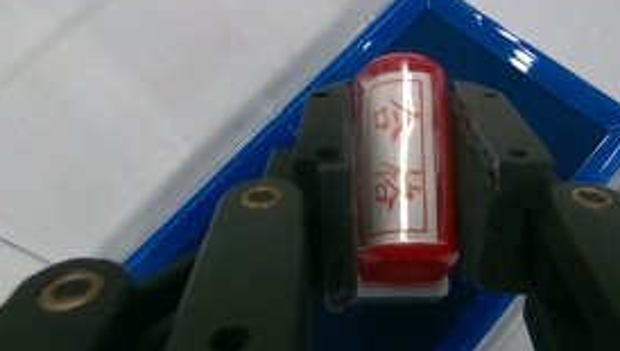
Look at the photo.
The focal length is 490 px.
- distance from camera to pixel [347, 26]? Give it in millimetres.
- It's 174 mm away.
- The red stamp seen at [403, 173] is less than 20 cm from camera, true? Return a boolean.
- True
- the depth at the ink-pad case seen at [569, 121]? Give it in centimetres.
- Approximately 13.1 cm.
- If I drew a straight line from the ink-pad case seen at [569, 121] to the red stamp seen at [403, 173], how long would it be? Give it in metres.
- Straight line: 0.066 m.
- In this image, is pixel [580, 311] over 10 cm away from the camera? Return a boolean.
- False
